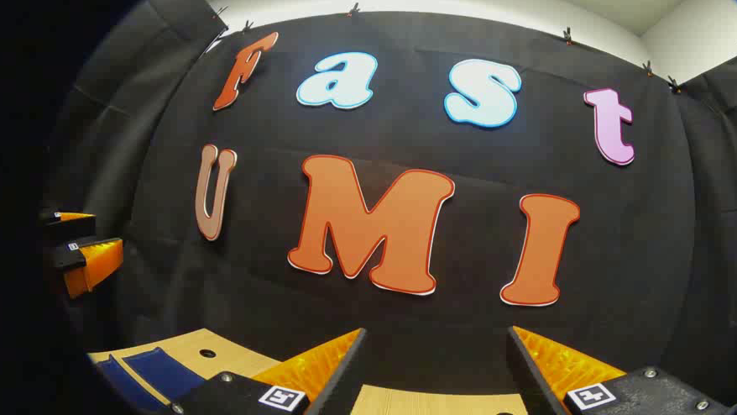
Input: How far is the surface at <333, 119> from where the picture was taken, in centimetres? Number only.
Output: 60.4
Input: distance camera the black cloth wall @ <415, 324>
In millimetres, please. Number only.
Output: 555
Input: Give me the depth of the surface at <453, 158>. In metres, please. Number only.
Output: 0.542
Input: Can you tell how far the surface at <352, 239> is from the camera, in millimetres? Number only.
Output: 570
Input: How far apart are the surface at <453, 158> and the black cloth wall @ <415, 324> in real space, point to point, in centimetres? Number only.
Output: 43.4
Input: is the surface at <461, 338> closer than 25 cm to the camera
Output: No.
